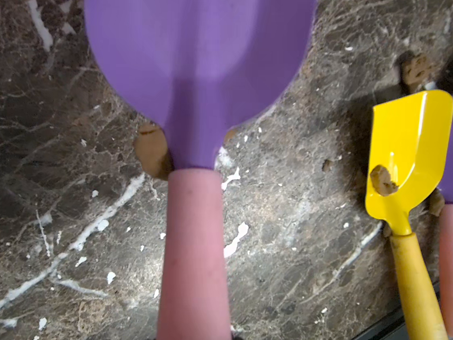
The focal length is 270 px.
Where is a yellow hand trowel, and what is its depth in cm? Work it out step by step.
Location: (413, 121)
Edge pixels: (409, 96), (409, 336)
Span in pixels = 336 - 96 = 240 px
Real span ≈ 18.2 cm
Depth = focal length · real span / span in pixels = 270 · 18.2 / 240 = 20.5 cm
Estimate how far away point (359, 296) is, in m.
0.240
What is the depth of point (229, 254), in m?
0.207
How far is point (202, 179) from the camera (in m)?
0.079
